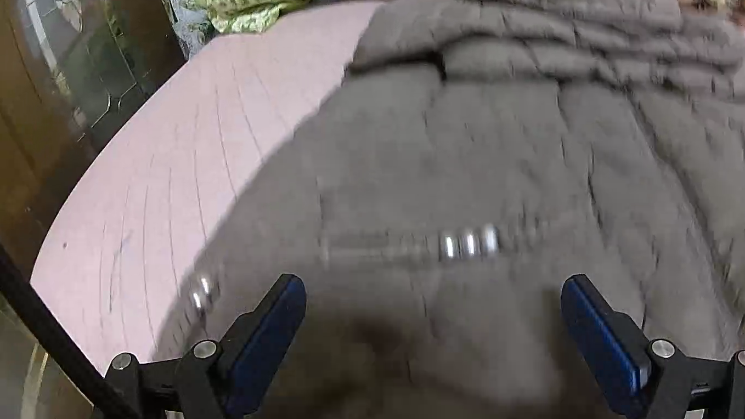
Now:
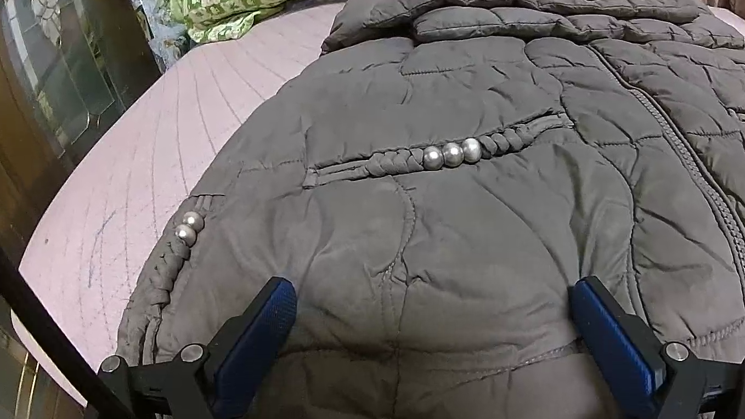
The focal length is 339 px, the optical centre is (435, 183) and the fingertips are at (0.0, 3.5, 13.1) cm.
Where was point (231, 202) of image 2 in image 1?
[245, 271]
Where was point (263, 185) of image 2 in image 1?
[277, 257]
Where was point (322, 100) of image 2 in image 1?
[340, 156]
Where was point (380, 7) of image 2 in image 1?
[407, 37]
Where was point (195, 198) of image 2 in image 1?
[210, 258]
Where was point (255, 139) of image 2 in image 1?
[271, 197]
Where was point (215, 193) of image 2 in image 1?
[230, 258]
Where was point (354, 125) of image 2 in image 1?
[372, 196]
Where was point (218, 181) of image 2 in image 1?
[233, 244]
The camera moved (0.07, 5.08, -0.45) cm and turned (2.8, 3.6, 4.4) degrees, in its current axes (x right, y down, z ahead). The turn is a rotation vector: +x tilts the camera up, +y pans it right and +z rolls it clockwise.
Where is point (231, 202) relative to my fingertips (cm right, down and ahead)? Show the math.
Match in image 1: (245, 271)
Lens distortion: too large to triangulate
Depth: about 13.9 cm
Right of the camera: about -9.6 cm
Down from the camera: about 0.9 cm
Offset = (right, down, depth) - fingertips = (-9.6, 0.9, 13.9) - (0.0, 3.5, 13.1) = (-9.6, -2.6, 0.8) cm
Between the fingers? no
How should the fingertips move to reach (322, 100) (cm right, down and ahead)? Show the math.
Match in image 1: (340, 156)
Lens distortion: small
Without the rotation = (340, 156) rotated by (-2.8, -3.6, -4.4) degrees = (316, 181)
Parallax in y = 181 - 100 = 81 px
Pixels from centre = 181 - 183 = -2 px
Depth = (focal length * move down - pixels from centre * move ahead) / parallax = (339 * 5.08 - (-2) * (-0.45)) / 81 = (1722.12 - 0.9) / 81 = 1721.22 / 81 = 21.2 cm
Right of the camera: about -7.5 cm
Down from the camera: about -5.5 cm
Offset = (right, down, depth) - fingertips = (-7.5, -5.5, 21.2) - (0.0, 3.5, 13.1) = (-7.5, -9.0, 8.1) cm
Between the fingers? no
